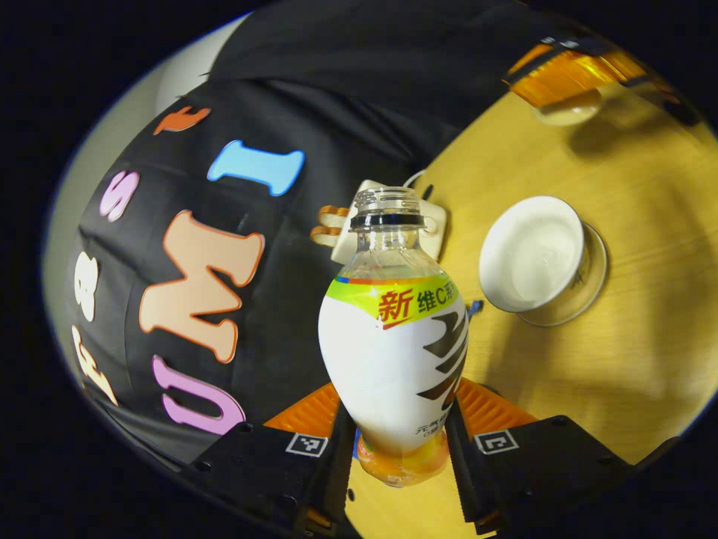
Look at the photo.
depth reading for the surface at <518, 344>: 17 centimeters
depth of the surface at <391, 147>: 76 centimeters
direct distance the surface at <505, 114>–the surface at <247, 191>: 72 centimeters
